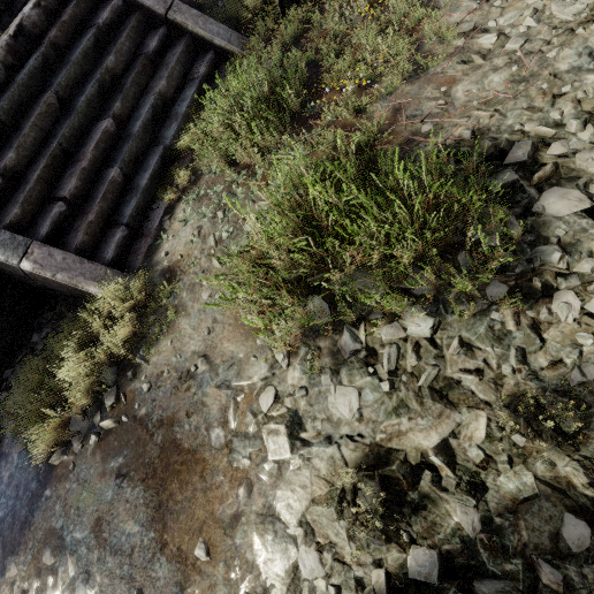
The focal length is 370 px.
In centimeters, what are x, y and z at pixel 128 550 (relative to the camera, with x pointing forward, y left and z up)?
(249, 117, -176)

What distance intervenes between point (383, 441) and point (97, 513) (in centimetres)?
226

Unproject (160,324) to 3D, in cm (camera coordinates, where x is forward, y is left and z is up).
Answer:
(335, 126, -25)

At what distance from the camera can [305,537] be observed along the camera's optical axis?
2.08 meters

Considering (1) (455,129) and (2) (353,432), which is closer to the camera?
(2) (353,432)

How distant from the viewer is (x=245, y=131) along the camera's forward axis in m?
3.69

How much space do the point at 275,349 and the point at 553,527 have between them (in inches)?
70.6

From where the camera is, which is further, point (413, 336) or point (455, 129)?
point (455, 129)

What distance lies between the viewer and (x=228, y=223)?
358cm

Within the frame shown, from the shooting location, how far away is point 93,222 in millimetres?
3832

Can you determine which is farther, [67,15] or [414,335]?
[67,15]

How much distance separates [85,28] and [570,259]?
5.73 meters

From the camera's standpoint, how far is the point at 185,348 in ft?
10.2

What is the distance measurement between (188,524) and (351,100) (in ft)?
12.6

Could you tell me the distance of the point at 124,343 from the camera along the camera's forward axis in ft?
11.1

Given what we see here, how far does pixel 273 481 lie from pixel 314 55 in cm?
423

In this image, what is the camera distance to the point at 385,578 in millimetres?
1807

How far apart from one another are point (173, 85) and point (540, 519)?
541 cm

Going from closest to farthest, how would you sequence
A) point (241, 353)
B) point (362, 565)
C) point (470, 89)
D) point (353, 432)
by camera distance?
point (362, 565), point (353, 432), point (241, 353), point (470, 89)

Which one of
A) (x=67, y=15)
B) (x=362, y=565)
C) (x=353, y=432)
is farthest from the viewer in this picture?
(x=67, y=15)

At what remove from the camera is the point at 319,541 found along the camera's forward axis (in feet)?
6.69

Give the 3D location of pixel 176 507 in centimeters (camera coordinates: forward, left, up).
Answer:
(249, 83, -145)

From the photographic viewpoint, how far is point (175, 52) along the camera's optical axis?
4.74 meters
